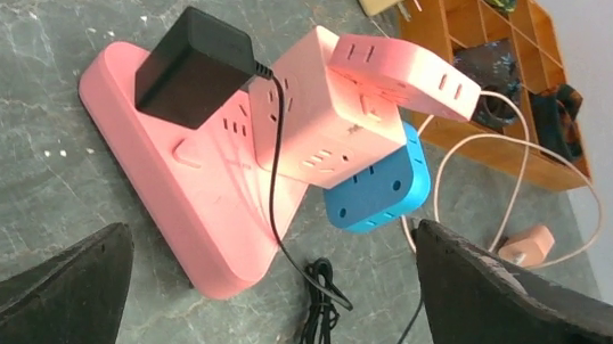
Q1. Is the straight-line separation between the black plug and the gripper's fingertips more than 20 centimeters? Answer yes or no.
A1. No.

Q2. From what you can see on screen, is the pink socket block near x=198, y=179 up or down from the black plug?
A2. Down.

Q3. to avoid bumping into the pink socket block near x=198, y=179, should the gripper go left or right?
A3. Right.

